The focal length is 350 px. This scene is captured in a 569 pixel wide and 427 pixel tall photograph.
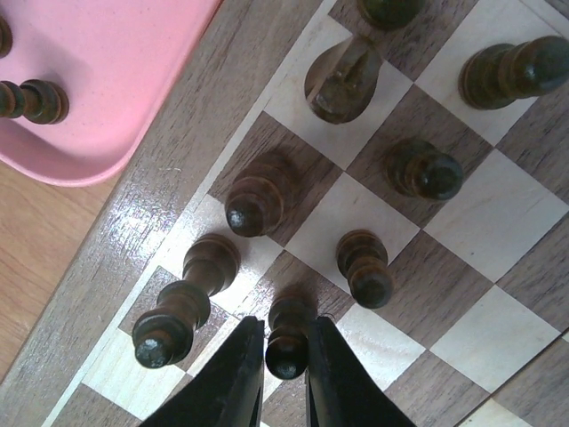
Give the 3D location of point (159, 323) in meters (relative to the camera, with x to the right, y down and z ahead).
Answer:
(-0.025, 0.022, 0.070)

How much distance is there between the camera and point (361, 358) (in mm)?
119

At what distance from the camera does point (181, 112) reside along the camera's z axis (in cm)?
10.3

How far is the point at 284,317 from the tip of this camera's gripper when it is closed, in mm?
9

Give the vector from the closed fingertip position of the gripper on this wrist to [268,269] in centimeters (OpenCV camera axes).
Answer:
(-0.7, -1.5, 1.8)

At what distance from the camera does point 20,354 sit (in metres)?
0.131

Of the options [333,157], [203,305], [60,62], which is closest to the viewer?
[203,305]

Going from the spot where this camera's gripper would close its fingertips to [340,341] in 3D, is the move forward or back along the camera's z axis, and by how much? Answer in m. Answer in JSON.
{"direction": "back", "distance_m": 0.020}

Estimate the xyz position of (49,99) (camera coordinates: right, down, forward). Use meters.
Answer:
(-0.081, -0.039, 0.119)

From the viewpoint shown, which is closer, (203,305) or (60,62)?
(203,305)

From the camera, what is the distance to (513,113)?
9.5cm

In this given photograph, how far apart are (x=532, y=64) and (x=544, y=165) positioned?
0.134ft

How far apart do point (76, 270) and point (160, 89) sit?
0.228ft

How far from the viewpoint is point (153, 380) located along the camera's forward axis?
129 millimetres

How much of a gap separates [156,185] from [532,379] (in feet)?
0.458

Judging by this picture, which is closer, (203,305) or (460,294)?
(203,305)

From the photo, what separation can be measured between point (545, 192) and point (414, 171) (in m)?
0.051

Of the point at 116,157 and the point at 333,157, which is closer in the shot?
the point at 333,157

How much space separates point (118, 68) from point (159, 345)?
3.94 inches

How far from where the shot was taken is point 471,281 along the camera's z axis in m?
0.109

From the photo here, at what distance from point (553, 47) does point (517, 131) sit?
1.28 inches

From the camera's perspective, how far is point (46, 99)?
0.118 meters

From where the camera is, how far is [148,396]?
13.1cm

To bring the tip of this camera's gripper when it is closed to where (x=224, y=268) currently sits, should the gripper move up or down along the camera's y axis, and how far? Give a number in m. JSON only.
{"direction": "up", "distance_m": 0.018}

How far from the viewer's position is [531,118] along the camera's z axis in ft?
0.313

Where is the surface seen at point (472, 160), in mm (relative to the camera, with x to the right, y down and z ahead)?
(54, -15, 99)

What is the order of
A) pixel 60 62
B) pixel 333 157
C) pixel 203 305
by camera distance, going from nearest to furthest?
pixel 203 305
pixel 333 157
pixel 60 62
